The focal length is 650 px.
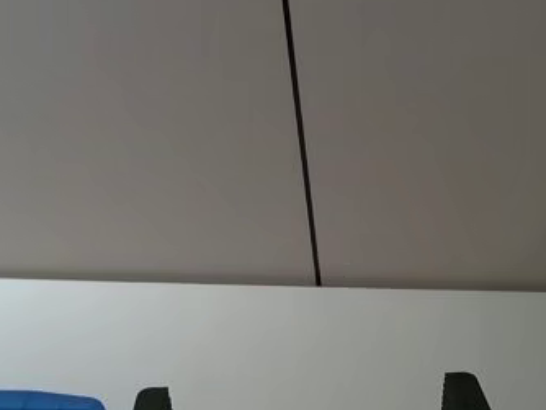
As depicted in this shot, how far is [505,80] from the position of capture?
42.8 cm

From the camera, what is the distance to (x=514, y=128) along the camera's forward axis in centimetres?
44.3

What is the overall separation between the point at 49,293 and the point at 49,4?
258 millimetres

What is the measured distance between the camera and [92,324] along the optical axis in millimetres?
545

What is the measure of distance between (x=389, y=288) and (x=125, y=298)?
0.232 m

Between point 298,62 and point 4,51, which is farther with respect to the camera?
point 4,51

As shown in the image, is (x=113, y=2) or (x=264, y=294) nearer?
(x=113, y=2)

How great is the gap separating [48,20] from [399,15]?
0.831 ft

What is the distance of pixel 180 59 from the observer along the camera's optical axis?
0.473 meters

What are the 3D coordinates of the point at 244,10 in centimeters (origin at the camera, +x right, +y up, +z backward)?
(-1.9, 13.2, -44.4)

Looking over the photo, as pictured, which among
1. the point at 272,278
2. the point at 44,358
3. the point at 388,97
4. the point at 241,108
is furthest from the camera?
the point at 272,278

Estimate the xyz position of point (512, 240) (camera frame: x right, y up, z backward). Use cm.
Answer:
(18.4, -2.8, -49.0)

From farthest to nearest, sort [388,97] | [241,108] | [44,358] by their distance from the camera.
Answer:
1. [44,358]
2. [241,108]
3. [388,97]

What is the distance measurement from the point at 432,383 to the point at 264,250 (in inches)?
7.15

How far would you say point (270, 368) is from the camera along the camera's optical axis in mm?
473

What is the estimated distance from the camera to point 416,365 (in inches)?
17.86

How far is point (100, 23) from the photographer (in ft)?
1.550

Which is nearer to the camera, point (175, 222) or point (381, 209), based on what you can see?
point (381, 209)

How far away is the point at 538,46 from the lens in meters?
0.412

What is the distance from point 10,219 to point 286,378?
0.997 ft

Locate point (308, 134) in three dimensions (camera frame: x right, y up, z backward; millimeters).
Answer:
(26, 52, -482)

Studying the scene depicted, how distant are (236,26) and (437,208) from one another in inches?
7.87

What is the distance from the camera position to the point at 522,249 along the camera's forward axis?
1.613ft
